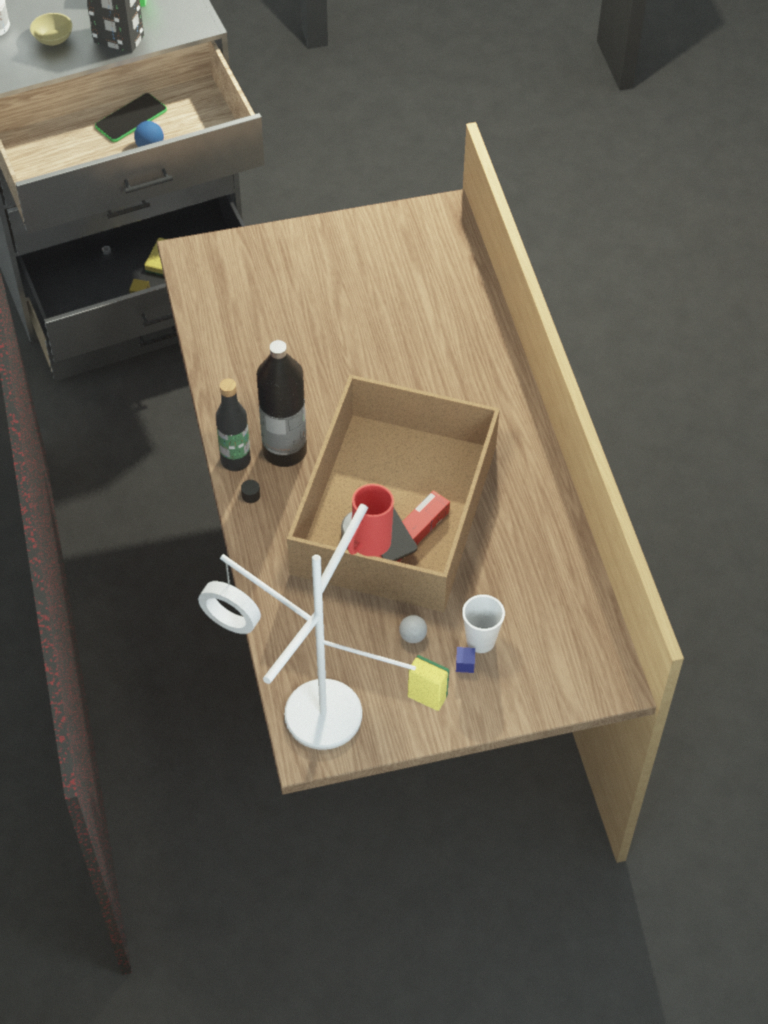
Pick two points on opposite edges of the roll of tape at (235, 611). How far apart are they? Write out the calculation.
Actual size ≈ 10.5 cm
Edges: (203, 590), (255, 625)
Size in the image = √((255 − 203)² + (625 − 590)²) = 63 px
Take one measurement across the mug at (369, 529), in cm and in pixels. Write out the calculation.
Actual size ≈ 12.0 cm
Edges: (367, 555), (375, 484)
Size in the image = √((375 − 367)² + (555 − 484)²) = 71 px
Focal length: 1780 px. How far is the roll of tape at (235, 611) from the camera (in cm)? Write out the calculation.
Distance = focal length × actual size / size in the image = 1780 × 10.5 / 63 = 296.7 cm
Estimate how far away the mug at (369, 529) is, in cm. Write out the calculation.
Distance = focal length × actual size / size in the image = 1780 × 12.0 / 71 = 300.8 cm
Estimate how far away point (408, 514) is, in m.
3.41
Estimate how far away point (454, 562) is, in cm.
326.1
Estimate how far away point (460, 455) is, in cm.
349.0
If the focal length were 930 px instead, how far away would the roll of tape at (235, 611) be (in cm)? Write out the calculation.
Distance = focal length × actual size / size in the image = 930 × 10.5 / 63 = 155.0 cm
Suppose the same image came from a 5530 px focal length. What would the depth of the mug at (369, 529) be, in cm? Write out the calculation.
Distance = focal length × actual size / size in the image = 5530 × 12.0 / 71 = 934.6 cm
